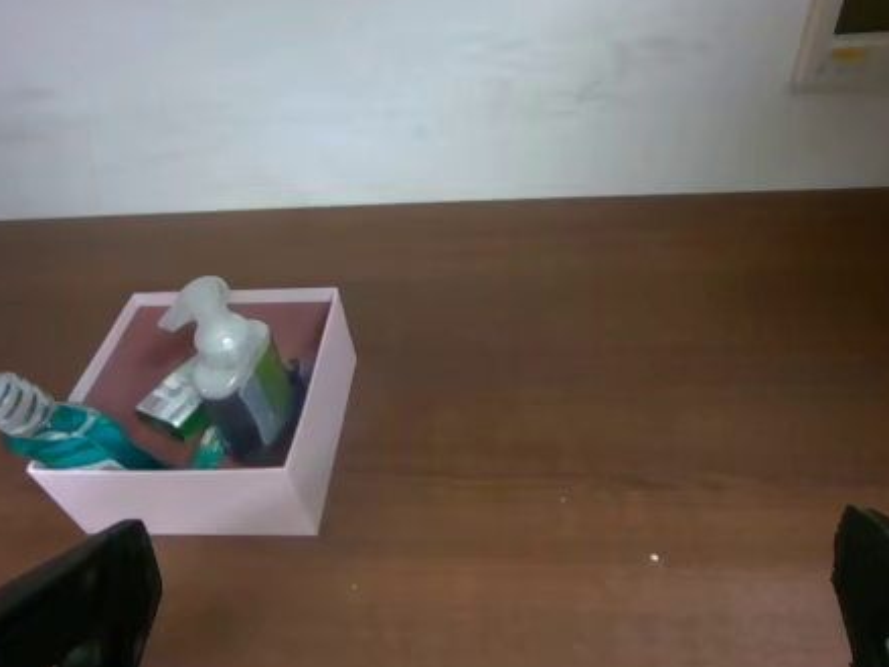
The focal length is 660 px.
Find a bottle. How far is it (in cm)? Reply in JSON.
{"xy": [239, 374], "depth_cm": 50.0}
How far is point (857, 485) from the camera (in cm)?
50.8
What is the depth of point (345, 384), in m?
0.600
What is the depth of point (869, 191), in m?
0.803
